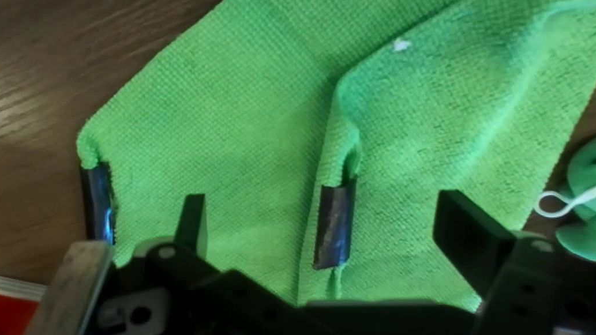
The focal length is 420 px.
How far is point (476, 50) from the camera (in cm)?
15.8
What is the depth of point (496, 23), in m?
0.152
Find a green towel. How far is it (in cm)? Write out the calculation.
Pixel: (282, 102)
Edges: (82, 130), (571, 130)
Apparent span = 571 - 82 = 489 px
Real span ≈ 20.5 cm
Depth = focal length * real span / apparent span = 420 * 20.5 / 489 = 17.6 cm
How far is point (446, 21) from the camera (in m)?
0.153
